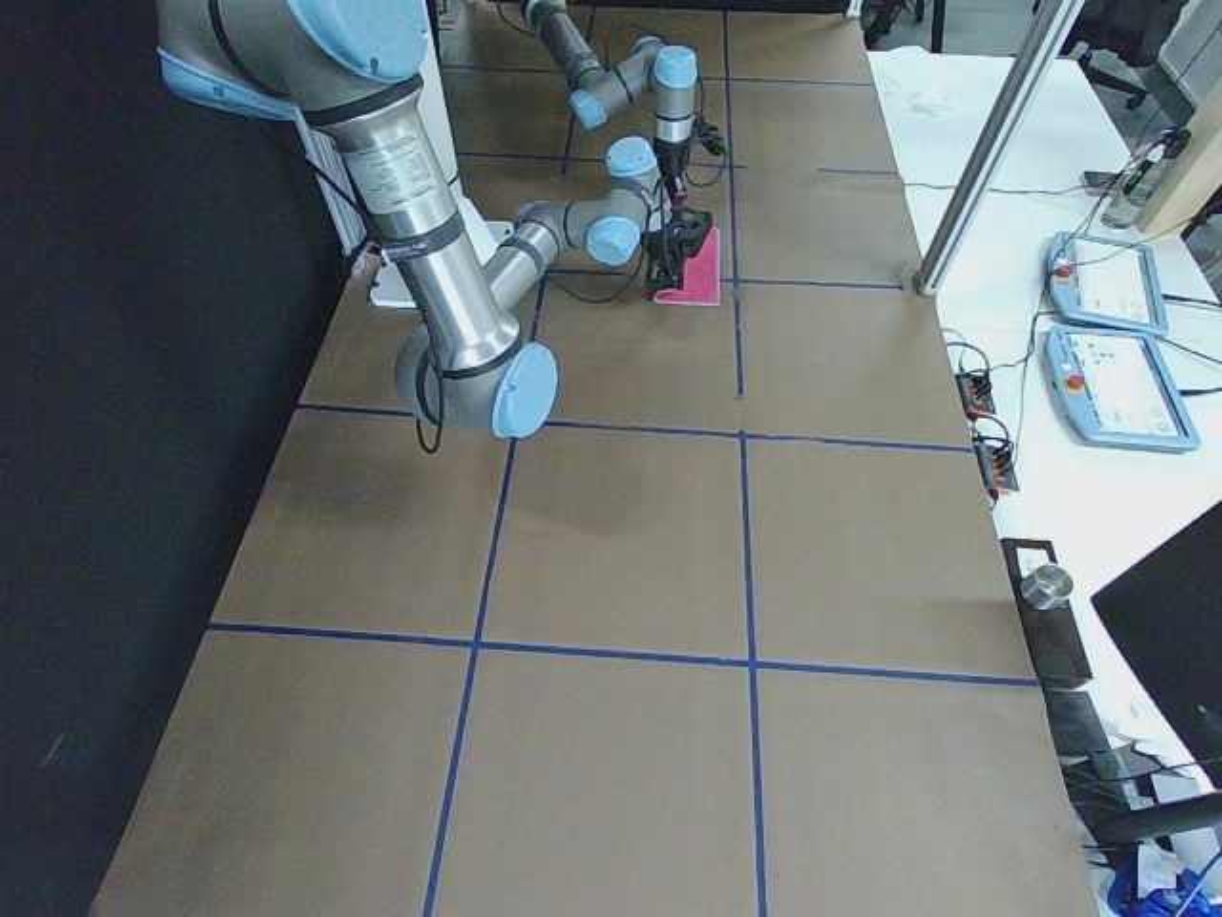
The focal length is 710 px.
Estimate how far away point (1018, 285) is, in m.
1.62
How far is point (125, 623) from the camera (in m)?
0.99
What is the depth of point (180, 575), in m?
1.12
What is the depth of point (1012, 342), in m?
1.51
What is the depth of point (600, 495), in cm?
116.9
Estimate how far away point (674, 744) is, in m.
0.95
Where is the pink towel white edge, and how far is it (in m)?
(701, 287), 1.435 m
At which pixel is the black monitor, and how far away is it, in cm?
(1165, 614), 88.2 cm
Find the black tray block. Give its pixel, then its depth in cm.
(1053, 639), 106.6 cm
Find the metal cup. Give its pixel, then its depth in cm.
(1043, 587), 108.1 cm
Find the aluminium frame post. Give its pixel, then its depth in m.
(1043, 35), 1.024 m
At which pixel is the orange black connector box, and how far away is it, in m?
(974, 386), 1.381 m
